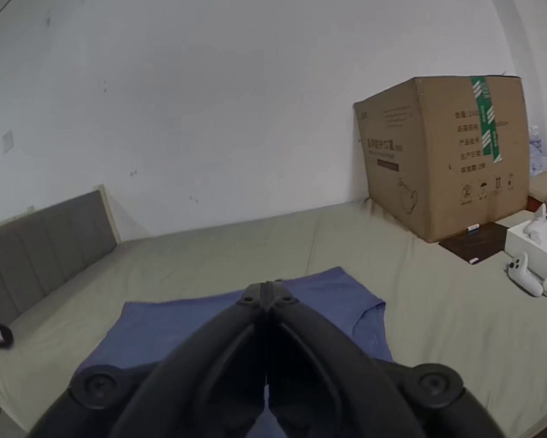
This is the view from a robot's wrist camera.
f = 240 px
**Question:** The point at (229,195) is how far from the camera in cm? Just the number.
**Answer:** 124

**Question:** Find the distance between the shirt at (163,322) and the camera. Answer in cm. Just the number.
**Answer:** 55

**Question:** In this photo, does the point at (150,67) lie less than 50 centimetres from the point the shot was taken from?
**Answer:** no

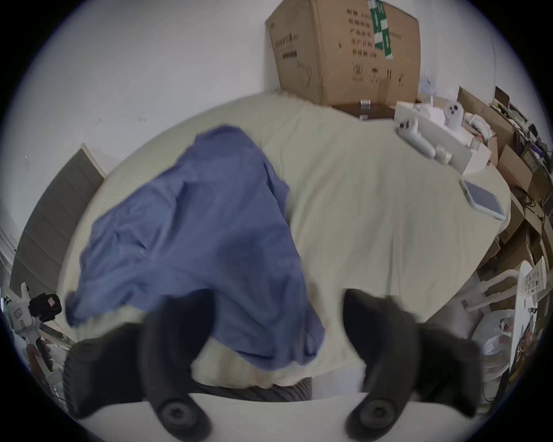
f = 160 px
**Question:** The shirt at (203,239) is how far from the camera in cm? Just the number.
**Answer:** 23

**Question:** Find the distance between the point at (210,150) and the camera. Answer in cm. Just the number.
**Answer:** 32

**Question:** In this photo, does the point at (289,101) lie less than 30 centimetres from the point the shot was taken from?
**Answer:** no

